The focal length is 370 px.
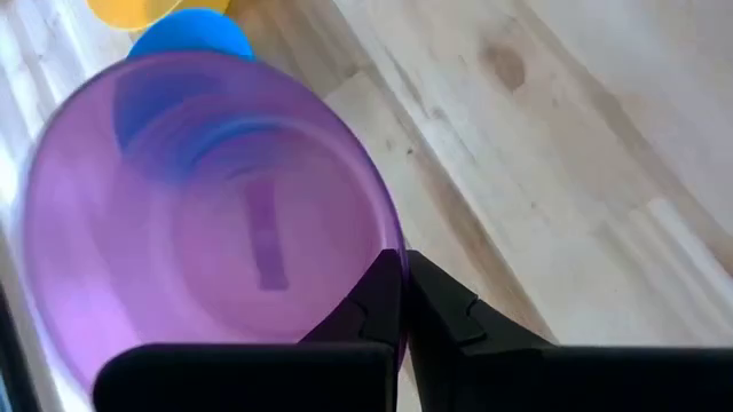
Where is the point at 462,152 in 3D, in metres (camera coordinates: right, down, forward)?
(0.058, -0.036, 0.233)

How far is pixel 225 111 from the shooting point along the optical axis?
0.420 feet

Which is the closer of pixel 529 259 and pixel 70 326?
pixel 70 326

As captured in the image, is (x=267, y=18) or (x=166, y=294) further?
(x=267, y=18)

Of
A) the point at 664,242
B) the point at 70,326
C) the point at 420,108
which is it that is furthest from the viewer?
the point at 420,108

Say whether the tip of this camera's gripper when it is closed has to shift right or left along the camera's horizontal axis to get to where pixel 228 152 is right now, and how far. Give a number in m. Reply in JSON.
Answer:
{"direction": "left", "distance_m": 0.061}

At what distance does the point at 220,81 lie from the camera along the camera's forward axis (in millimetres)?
123

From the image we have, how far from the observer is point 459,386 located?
0.060 meters

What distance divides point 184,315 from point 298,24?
228 mm

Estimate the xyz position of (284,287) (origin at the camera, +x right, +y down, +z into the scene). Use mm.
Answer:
(-32, 29, 139)

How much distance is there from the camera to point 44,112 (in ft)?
1.198

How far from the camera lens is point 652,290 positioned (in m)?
0.197

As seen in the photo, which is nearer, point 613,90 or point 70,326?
point 70,326

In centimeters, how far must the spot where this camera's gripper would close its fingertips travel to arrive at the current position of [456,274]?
13.0

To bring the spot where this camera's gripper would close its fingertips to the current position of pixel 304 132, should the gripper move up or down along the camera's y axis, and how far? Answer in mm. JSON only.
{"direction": "up", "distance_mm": 46}

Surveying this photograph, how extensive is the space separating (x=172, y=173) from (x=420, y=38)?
0.184 metres

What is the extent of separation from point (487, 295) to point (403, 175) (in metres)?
0.091

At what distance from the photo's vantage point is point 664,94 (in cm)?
20.1

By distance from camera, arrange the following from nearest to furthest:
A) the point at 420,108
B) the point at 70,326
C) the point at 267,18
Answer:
the point at 70,326 < the point at 420,108 < the point at 267,18

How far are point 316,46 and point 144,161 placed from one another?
0.584 feet

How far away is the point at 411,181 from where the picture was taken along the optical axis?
242 millimetres

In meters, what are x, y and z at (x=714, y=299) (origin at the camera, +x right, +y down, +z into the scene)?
(0.177, 0.046, 0.189)

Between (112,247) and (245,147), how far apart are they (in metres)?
0.060

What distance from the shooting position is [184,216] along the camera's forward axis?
13.9 centimetres

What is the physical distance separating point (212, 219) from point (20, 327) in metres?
0.363

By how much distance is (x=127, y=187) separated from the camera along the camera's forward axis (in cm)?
13.3

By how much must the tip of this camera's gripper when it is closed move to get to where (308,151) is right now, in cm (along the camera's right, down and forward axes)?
(-3.1, -3.9, 2.0)
